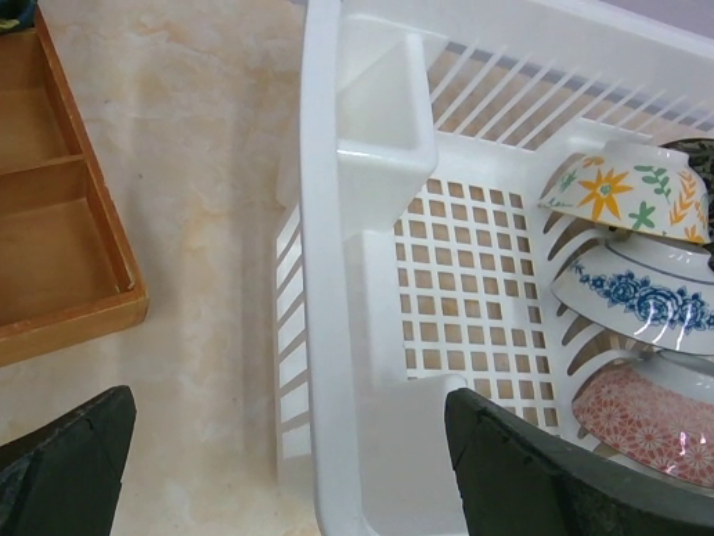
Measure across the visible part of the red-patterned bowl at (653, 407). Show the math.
Actual span ≈ 7.8 cm
Edges: (642, 463), (675, 351)
Apparent span = √((675 − 642)² + (463 − 351)²) = 117 px
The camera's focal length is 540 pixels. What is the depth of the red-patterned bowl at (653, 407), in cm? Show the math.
Depth = focal length × actual span ÷ apparent span = 540 × 7.8 ÷ 117 = 36.0 cm
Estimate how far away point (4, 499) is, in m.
0.085
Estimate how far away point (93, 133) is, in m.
0.352
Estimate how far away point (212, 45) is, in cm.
40.2
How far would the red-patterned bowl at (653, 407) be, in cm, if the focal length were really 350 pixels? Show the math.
Depth = focal length × actual span ÷ apparent span = 350 × 7.8 ÷ 117 = 23.3 cm
